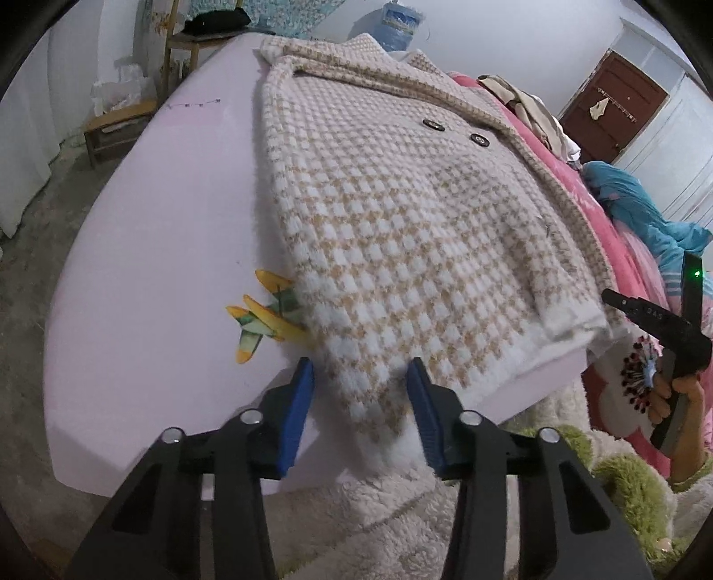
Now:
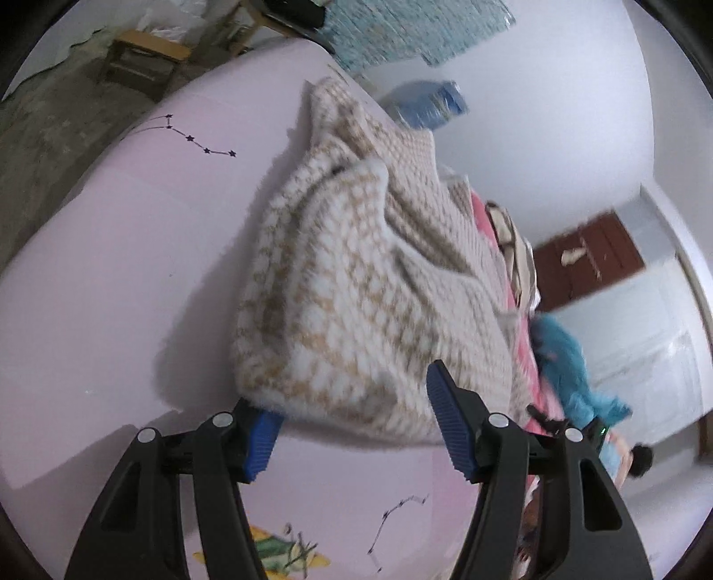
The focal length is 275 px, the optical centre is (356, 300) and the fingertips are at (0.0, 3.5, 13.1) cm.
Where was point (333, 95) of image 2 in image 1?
[275, 44]
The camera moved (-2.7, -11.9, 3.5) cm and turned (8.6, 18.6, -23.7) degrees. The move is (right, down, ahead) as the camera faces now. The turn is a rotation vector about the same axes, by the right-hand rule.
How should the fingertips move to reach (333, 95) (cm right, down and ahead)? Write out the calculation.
In image 1: (275, 44)
Lens distortion: too large to triangulate
Depth by eye: about 21.7 cm
Right of the camera: about -2.2 cm
Down from the camera: about -20.3 cm
From the fingertips = (right, down, depth) - fingertips = (-2.2, -20.3, 21.7) - (0.0, 3.5, 13.1) = (-2.2, -23.8, 8.6) cm
Between the fingers? no
